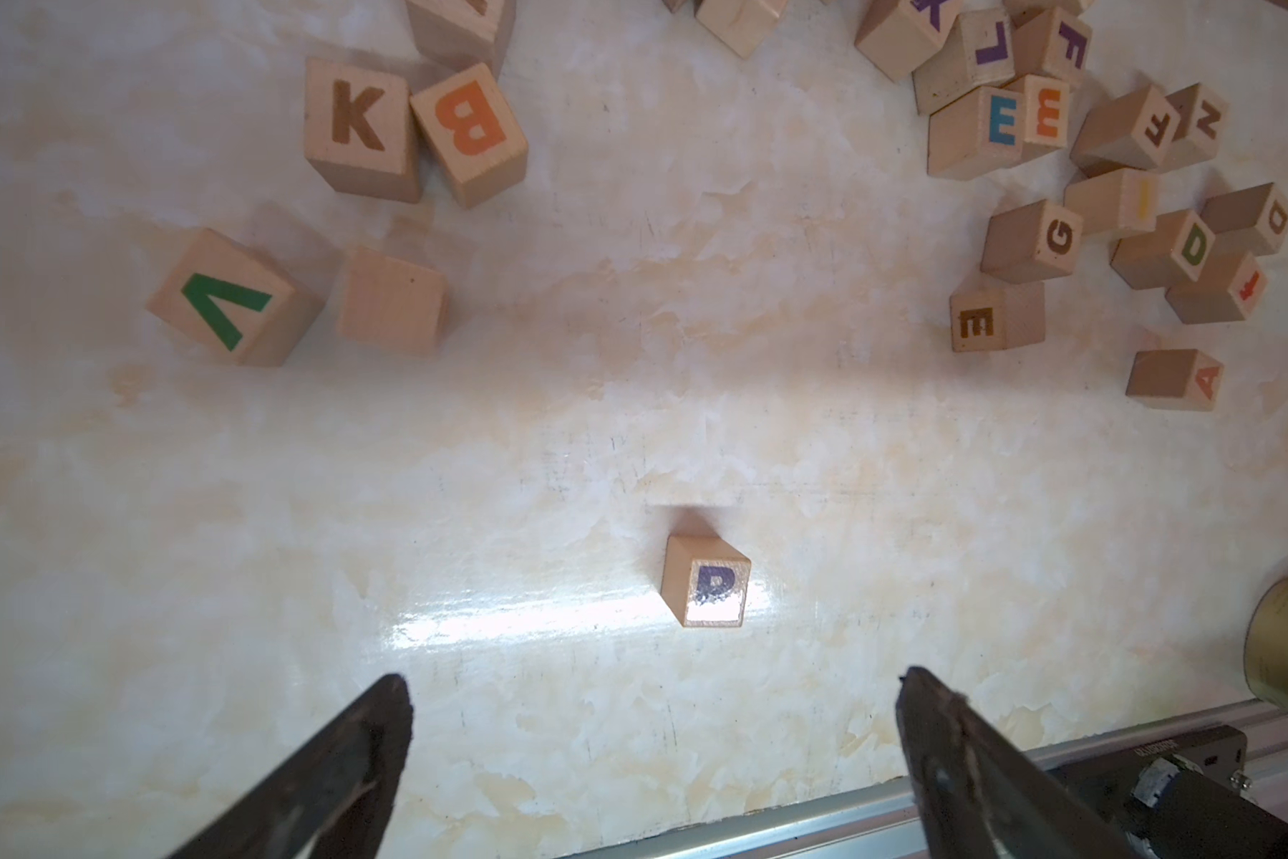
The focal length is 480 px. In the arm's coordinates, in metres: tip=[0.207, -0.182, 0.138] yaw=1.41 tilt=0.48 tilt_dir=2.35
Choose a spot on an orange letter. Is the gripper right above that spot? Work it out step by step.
Orange letter: at (471, 145)
Where the gripper would land: (562, 518)
Gap right in the image ≈ -0.033 m
Gap up in the image ≈ 0.133 m
Image right, in the arm's axes = (cos(yaw), sin(yaw)) = (cos(1.41), sin(1.41)) = (0.160, 0.987)
Image up, in the arm's axes = (-sin(yaw), cos(yaw)) = (-0.987, 0.160)
Move = gap right × image right + gap up × image up = -0.033 × (0.160, 0.987) + 0.133 × (-0.987, 0.160) = (-0.137, -0.011) m
Target = tip + move = (0.207, -0.182) + (-0.137, -0.011) = (0.070, -0.193) m
Length of the move = √((-0.137)² + (-0.011)²) = 0.137 m
Lined up (within 0.02 m)? 0.137 ≥ 0.02, so no
